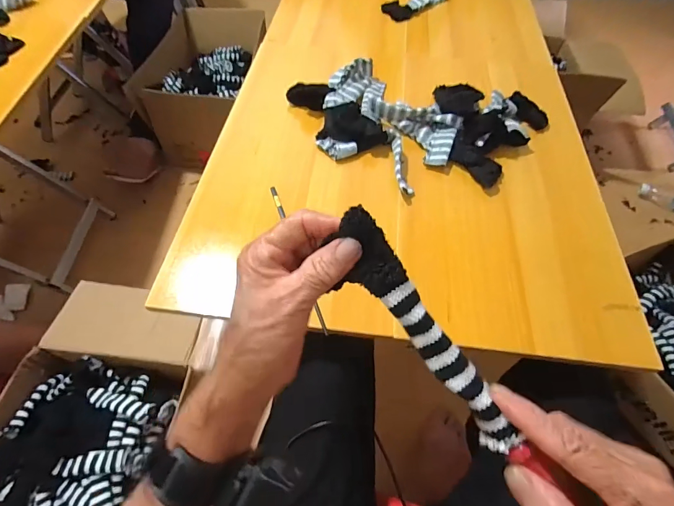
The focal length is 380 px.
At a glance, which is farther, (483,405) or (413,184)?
(413,184)

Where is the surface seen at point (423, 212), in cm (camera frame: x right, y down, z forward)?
(12.2, -5.8, 53.0)

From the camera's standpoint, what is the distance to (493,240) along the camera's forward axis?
20.16 inches

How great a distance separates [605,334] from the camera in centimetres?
43.7

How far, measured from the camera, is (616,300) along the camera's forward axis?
459mm

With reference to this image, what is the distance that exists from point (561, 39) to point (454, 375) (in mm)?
1554

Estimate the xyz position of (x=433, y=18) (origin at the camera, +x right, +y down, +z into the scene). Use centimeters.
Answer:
(21.9, -53.2, 83.7)

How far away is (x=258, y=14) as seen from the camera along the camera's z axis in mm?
1347

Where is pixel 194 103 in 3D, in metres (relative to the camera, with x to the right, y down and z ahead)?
(-0.428, -0.449, 1.119)

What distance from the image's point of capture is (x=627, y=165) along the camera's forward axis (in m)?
1.30

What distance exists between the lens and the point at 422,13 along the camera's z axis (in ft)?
2.78

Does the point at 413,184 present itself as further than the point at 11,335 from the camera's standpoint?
No

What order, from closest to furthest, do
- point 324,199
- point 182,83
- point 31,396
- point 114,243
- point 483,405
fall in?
point 483,405 → point 324,199 → point 31,396 → point 182,83 → point 114,243

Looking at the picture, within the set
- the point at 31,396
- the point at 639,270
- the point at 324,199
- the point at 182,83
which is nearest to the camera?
the point at 324,199

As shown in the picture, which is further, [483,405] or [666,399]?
[666,399]

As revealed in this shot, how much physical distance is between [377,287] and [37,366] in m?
0.74

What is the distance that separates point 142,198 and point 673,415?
56.73 inches

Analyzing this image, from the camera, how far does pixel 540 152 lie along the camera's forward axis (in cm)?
60.5

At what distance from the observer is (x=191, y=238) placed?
50.5 cm

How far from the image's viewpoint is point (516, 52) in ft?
2.47

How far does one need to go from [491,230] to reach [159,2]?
1410mm

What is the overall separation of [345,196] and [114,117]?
1.35 m

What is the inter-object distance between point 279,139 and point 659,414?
0.86 meters
